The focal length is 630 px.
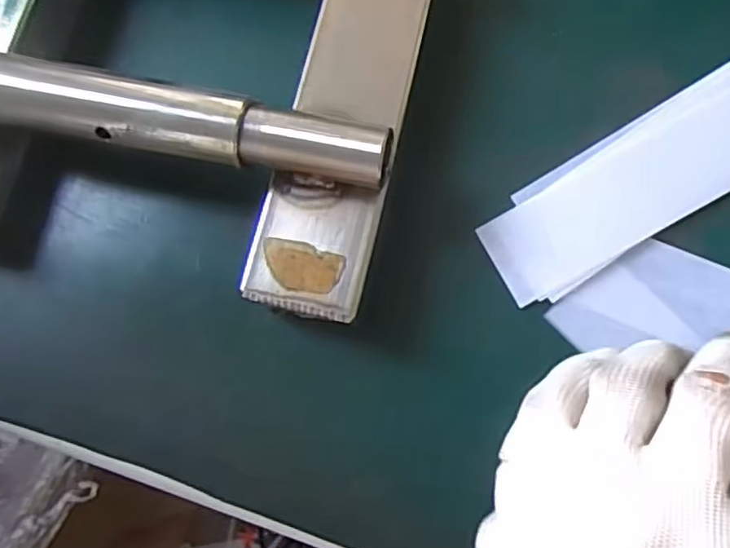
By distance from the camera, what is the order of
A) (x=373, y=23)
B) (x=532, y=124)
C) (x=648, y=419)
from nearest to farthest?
(x=648, y=419)
(x=373, y=23)
(x=532, y=124)

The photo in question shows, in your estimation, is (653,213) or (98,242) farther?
(98,242)

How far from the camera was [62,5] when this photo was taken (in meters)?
0.252

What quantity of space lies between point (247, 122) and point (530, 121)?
0.360ft

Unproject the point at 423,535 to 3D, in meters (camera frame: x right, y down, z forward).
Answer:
(0.021, 0.085, 0.217)

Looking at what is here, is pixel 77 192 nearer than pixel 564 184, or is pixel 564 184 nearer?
pixel 564 184

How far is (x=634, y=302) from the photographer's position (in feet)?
0.694

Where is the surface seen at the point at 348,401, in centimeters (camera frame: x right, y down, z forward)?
(-0.4, 4.4, 23.0)

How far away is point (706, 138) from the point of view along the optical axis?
0.214 metres

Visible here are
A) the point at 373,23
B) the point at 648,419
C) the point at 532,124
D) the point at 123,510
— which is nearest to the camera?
the point at 648,419

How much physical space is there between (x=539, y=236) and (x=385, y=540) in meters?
0.114

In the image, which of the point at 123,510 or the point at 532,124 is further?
the point at 123,510

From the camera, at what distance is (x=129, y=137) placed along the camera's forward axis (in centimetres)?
20.2

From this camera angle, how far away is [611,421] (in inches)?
6.46

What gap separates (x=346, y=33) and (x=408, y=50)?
0.022 m

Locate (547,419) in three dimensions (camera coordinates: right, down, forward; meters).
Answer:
(0.053, 0.041, 0.179)

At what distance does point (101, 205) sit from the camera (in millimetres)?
248

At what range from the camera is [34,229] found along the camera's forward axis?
253 mm

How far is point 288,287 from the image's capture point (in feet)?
0.670

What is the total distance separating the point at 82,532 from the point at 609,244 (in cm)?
55.1

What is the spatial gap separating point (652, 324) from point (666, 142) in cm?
6.7

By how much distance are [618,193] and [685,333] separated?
5.3 cm

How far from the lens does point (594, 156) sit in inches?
8.65
